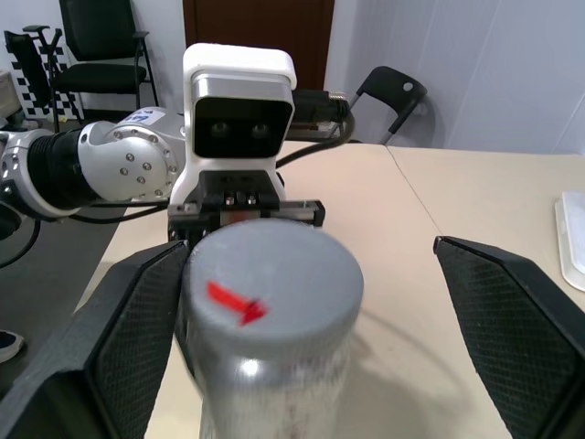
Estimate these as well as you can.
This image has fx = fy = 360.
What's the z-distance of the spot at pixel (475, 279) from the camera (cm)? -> 8.3 centimetres.
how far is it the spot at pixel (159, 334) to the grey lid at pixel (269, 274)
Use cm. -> 2.9 centimetres.
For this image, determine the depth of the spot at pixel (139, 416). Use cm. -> 6.7 centimetres.
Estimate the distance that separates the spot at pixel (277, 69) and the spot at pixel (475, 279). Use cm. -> 10.6 centimetres.
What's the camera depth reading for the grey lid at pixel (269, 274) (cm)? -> 9.1 centimetres.
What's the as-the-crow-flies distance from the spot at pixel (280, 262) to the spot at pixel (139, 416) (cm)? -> 4.6 centimetres.
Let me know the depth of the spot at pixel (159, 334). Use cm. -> 7.4 centimetres.
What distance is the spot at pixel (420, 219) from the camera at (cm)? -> 47.9 centimetres.
